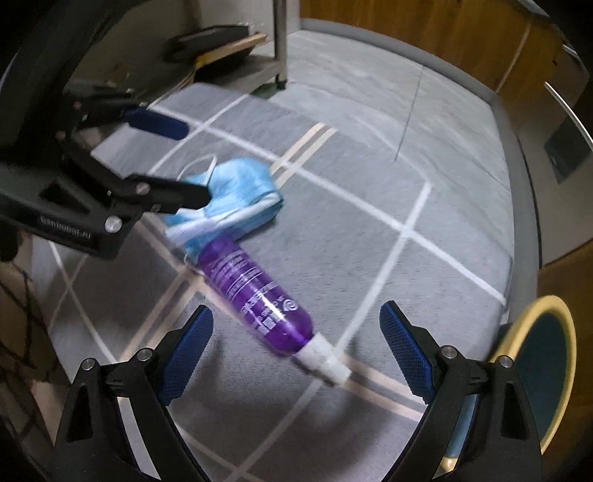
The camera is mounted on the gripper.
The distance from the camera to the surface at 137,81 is 30.5 cm.
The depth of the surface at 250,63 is 50.7 cm.
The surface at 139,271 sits 16.6 cm from the camera.
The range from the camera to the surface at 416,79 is 72.2 cm.
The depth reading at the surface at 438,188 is 48.6 cm.
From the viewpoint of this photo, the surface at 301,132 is 22.2 cm away.
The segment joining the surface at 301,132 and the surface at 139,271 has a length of 21.0 cm.
